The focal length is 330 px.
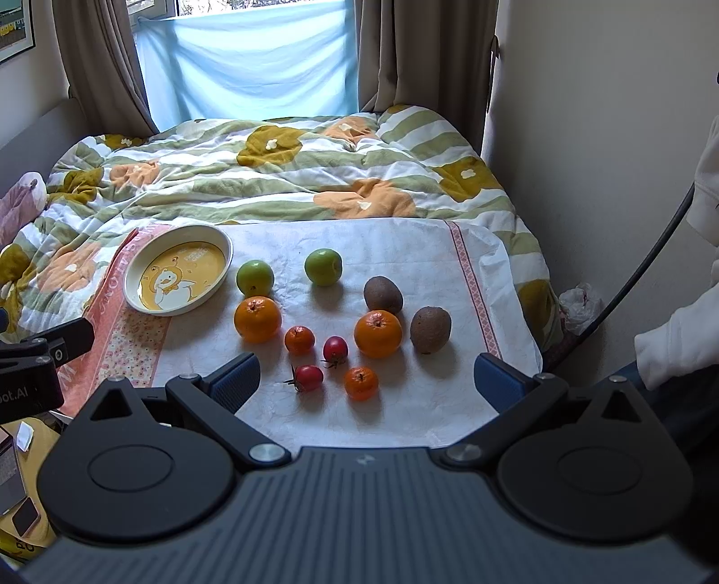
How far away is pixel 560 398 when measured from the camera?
0.240 feet

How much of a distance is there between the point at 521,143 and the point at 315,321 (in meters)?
1.15

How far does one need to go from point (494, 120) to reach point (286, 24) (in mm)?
1086

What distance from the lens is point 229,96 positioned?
1.45m

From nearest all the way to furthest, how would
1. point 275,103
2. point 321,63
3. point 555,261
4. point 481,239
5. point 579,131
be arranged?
point 481,239, point 579,131, point 555,261, point 321,63, point 275,103

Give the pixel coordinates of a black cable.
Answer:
[652, 252]

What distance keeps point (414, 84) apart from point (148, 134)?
4.463 ft

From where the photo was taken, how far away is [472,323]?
0.45 meters

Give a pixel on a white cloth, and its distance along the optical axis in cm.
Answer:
[405, 252], 54.1 cm

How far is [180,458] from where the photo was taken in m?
0.05

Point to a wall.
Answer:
(607,135)

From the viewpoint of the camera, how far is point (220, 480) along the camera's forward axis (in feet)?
0.15

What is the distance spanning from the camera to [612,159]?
2.165 feet

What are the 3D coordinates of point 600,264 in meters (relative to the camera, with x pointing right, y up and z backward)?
(0.662, 0.033, -0.767)

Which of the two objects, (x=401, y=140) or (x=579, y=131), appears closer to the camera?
(x=579, y=131)

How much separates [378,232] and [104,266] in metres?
0.82

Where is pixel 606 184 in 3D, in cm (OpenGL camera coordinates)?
(65.6, 24.6, -70.3)

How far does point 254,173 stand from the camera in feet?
3.38

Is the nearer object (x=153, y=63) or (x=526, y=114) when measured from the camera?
(x=526, y=114)

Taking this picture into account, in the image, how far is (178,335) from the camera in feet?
1.38

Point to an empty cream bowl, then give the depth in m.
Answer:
(135, 270), 0.472 m
